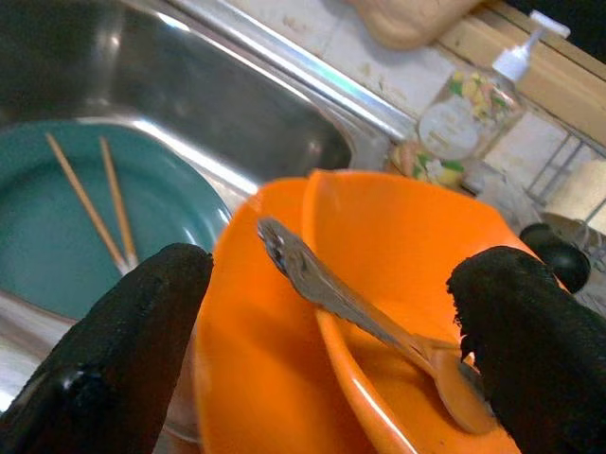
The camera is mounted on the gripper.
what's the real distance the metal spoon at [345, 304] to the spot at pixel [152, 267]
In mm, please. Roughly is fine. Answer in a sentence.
That's roughly 63 millimetres.
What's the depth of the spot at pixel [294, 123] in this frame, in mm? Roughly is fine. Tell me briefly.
Roughly 458 millimetres.
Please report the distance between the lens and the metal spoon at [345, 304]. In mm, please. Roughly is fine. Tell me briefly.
Roughly 122 millimetres.
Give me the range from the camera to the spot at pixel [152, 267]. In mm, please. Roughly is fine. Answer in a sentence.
It's 81 millimetres away.
